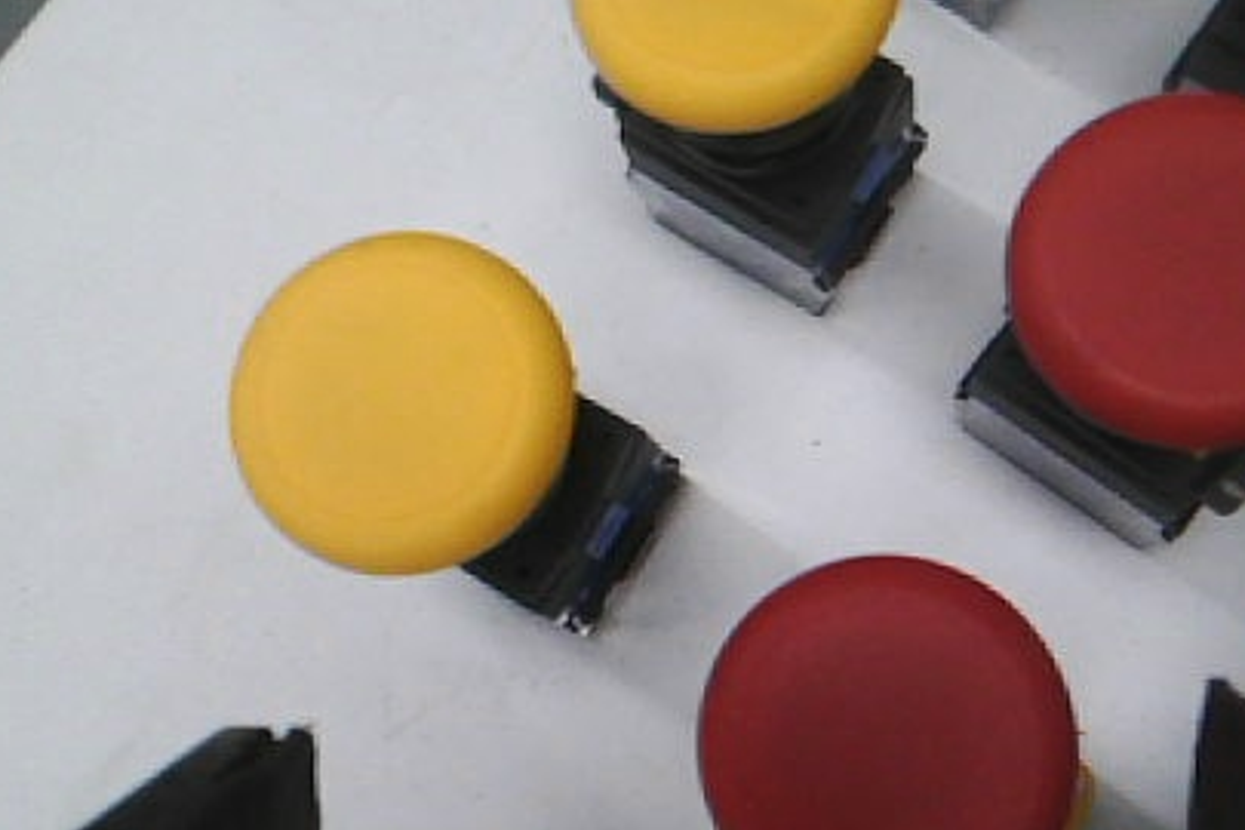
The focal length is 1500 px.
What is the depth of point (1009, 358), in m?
0.194
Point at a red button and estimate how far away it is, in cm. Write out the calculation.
Pixel: (886, 720)
Opposite edges: (699, 748), (1074, 748)
Apparent size = 1074 − 699 = 375 px
Physical size ≈ 3.7 cm
Distance from the camera = focal length × physical size / apparent size = 1500 × 3.7 / 375 = 14.8 cm
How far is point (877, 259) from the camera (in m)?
0.238
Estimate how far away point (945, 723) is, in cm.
14.9
